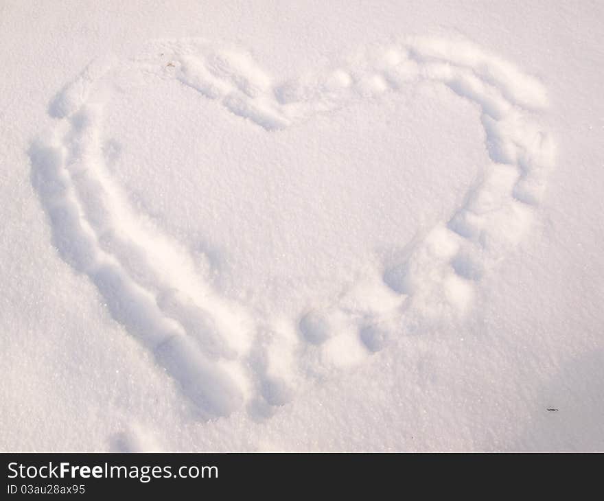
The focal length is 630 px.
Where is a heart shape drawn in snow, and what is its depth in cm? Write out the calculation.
Pixel: (321, 334)
Opposite edges: (62, 256), (552, 165)
Size in the image = √((552 − 62)² + (256 − 165)²) = 498 px
True size ≈ 142.0 cm
Depth = focal length × true size / size in the image = 630 × 142.0 / 498 = 179.6 cm
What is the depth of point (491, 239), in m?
1.79
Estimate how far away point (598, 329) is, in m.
1.65
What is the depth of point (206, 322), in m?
1.71
